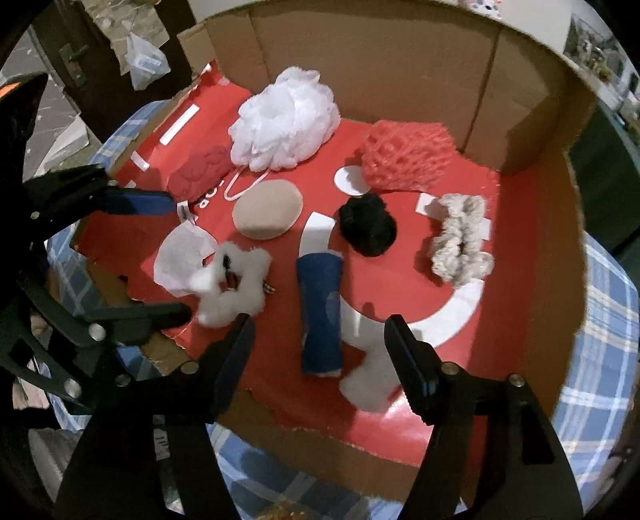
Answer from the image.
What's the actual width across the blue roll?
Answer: 2.3 cm.
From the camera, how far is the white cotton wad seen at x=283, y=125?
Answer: 15.6 cm.
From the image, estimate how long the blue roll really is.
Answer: 7.4 cm.
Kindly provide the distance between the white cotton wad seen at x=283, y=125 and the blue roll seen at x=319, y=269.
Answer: 10.3 cm.
